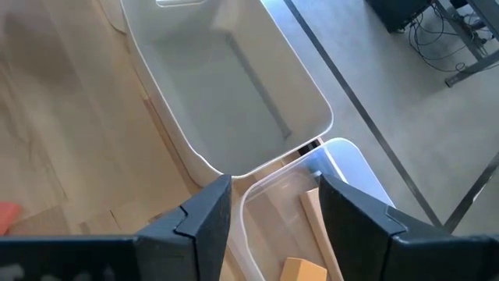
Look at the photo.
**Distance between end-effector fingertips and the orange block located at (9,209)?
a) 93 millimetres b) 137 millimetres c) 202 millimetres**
c

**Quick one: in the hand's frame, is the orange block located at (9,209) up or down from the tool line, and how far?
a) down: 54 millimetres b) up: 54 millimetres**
a

